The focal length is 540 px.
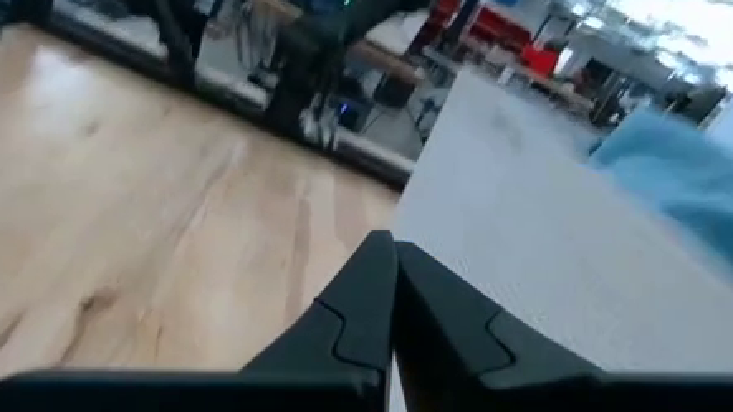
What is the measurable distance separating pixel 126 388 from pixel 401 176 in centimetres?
77.6

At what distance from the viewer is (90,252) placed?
36.1cm

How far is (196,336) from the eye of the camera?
0.344 metres

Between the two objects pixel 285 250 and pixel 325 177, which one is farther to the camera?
pixel 325 177

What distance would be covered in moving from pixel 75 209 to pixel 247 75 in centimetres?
44.7

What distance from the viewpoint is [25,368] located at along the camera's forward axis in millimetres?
266

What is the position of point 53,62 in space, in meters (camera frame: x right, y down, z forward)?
(-0.365, -0.168, 0.593)

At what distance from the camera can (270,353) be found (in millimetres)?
63

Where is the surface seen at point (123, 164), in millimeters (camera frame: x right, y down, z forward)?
(-225, -38, 479)

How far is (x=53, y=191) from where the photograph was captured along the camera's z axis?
39.7 centimetres

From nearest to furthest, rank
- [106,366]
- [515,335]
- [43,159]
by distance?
[515,335] → [106,366] → [43,159]

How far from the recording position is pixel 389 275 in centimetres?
8.7

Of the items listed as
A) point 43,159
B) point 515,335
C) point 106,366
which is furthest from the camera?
point 43,159

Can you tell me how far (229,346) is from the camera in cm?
35.1

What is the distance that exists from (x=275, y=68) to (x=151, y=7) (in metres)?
0.178

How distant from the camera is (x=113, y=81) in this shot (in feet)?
2.061

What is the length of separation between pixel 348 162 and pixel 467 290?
692 millimetres

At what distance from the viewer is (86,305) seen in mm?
320

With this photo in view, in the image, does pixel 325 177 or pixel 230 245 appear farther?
pixel 325 177

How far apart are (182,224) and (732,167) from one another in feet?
1.294

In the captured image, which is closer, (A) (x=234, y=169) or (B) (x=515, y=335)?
(B) (x=515, y=335)

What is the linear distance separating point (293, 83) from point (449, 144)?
0.428 metres

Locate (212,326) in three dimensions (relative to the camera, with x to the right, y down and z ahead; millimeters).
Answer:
(-104, 81, 359)
